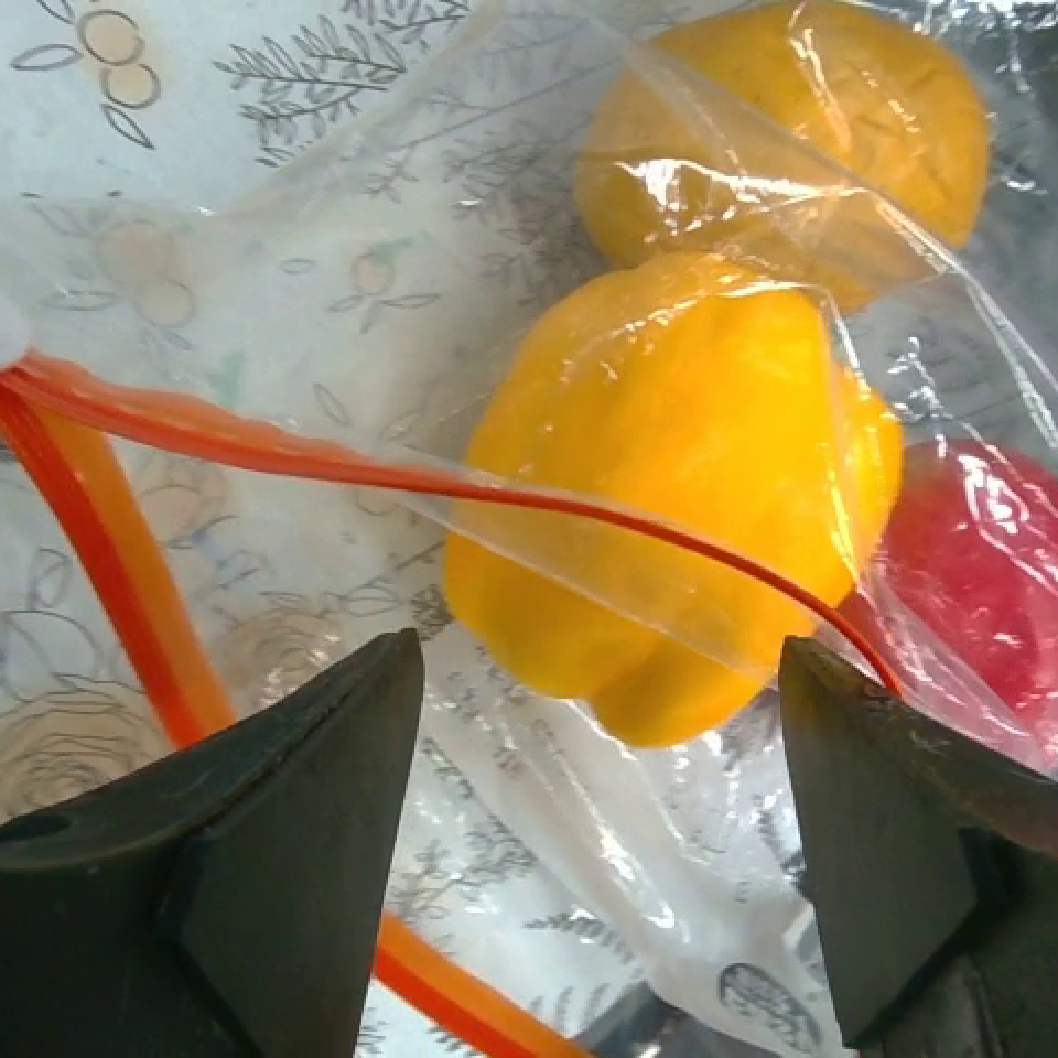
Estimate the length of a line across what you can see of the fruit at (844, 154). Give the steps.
True size: about 8.1 cm
Endpoints: (597, 109), (985, 180)
Apparent size = sqrt((985 - 597)^2 + (180 - 109)^2) = 394 px
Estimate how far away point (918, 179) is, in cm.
18.4
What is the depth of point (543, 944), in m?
0.22
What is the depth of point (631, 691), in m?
0.17
